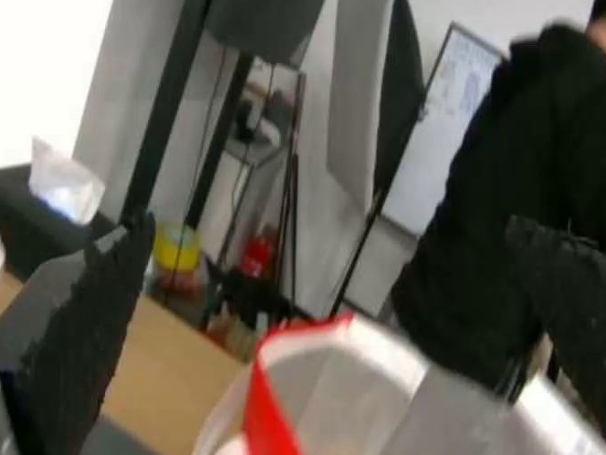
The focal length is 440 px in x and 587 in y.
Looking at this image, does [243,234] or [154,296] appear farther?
[243,234]

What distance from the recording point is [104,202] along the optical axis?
98.8 centimetres

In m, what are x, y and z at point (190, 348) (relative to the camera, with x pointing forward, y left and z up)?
(0.794, 0.205, -0.166)

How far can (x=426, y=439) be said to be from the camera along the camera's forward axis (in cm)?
39.4

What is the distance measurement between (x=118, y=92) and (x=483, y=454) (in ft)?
2.692

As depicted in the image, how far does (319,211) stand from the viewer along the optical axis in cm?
307.1

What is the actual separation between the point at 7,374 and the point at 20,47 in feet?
2.993

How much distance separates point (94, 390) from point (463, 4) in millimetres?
2916

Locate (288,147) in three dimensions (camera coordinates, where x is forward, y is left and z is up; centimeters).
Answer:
(264.9, 9.1, 36.2)

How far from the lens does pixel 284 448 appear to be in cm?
26.0

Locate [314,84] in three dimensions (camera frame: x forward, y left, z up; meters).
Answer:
(2.923, -0.074, 0.715)

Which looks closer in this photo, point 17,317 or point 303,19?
point 17,317

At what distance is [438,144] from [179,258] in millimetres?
2136

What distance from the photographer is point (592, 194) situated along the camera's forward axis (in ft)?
2.555

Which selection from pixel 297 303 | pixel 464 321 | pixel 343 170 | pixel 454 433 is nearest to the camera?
pixel 454 433

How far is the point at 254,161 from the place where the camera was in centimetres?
197.9

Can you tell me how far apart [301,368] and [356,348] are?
0.183ft

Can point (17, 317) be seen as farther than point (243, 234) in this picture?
No

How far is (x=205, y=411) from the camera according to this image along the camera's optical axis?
69.0 centimetres

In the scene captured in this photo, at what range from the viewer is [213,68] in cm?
126.5

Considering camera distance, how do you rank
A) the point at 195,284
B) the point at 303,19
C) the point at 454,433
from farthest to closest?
1. the point at 303,19
2. the point at 195,284
3. the point at 454,433

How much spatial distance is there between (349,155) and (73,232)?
3.820ft

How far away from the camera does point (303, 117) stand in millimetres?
2978
